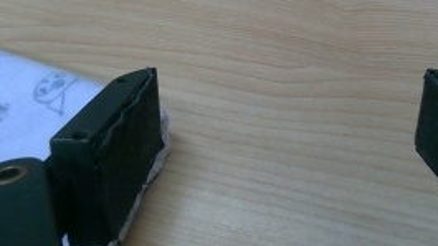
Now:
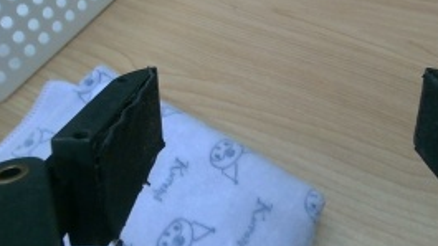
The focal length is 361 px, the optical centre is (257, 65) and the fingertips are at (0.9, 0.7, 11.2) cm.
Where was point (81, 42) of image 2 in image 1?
out of view
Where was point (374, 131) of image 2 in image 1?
[244, 46]
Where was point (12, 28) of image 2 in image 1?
out of view
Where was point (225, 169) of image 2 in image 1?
[51, 102]
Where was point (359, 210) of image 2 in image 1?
[223, 129]
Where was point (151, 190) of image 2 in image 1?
out of view
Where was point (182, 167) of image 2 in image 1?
[1, 111]
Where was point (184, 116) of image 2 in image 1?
[11, 57]
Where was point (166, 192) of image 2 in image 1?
out of view
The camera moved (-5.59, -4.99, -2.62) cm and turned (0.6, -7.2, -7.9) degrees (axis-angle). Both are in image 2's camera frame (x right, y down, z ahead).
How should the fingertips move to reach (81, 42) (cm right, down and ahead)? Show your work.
In image 1: out of view, so can't triangulate
Estimated depth ≈ 32.0 cm
Right of the camera = (x - centre x) · depth / focal length = (81 - 257) · 32.0 / 361 = -15.6 cm
Down from the camera = (y - centre y) · depth / focal length = (42 - 65) · 32.0 / 361 = -2.0 cm
From the fingertips = (right, down, depth) - fingertips = (-15.6, -2.0, 32.0) - (0.9, 0.7, 11.2) = (-16.5, -2.7, 20.8) cm
Between the fingers? no
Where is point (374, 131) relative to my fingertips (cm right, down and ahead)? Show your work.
In image 1: (244, 46)
Lens distortion: small
With the camera's turn undone = (244, 46) rotated by (-0.6, 7.2, 7.9) degrees = (292, 51)
Shift in x = 292 - 374 = -82 px
Pixels from centre = 292 - 257 = 35 px
Depth = (focal length · move right - pixels from centre · move ahead) / shift = (361 · (-5.59) - 35 · (-2.62)) / (-82) = (-2017.99 - (-91.7)) / (-82) = -1926.29 / (-82) = 23.5 cm
Right of the camera = (x - centre x) · depth / focal length = (374 - 257) · 23.5 / 361 = 7.6 cm
Down from the camera = (y - centre y) · depth / focal length = (131 - 65) · 23.5 / 361 = 4.3 cm
From the fingertips = (right, down, depth) - fingertips = (7.6, 4.3, 23.5) - (0.9, 0.7, 11.2) = (6.7, 3.6, 12.3) cm
Between the fingers? no
